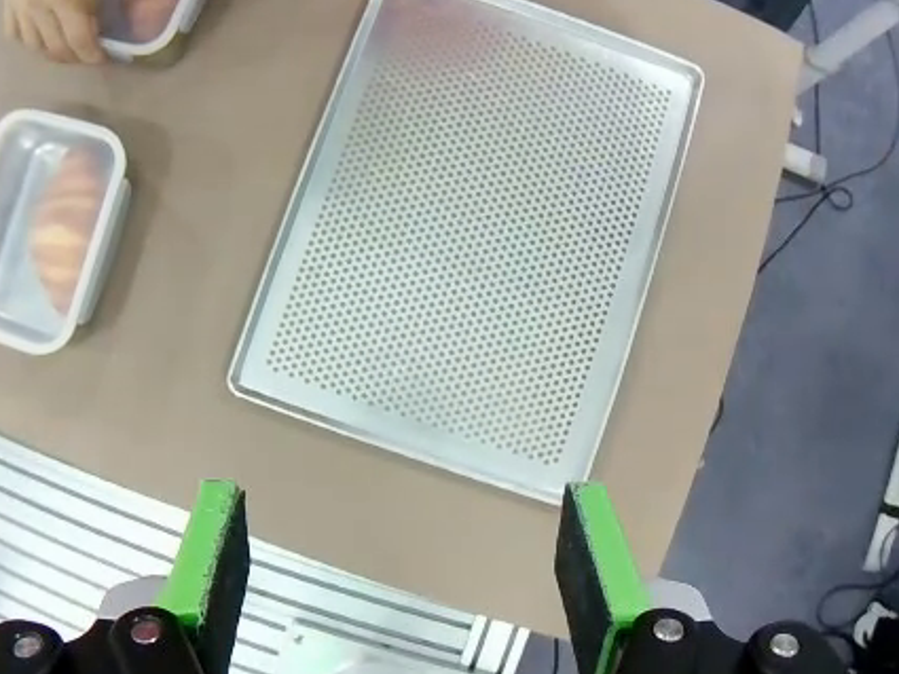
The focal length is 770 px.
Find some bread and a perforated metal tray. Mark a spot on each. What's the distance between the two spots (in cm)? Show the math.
Bread: pixel (72, 197), depth ≈ 60.1 cm
Perforated metal tray: pixel (443, 315), depth ≈ 63.0 cm
Offset across the image ≈ 32.8 cm
Depth offset = 63.0 − 60.1 = 2.9 cm
Total distance = √(offset across the image² + depth offset²) = √(32.8² + 2.9²) = 32.9 cm
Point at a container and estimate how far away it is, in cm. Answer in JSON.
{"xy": [26, 229], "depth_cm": 63.0}
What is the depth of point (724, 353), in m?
0.63
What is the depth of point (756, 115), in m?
0.65
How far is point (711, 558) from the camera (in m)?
1.50
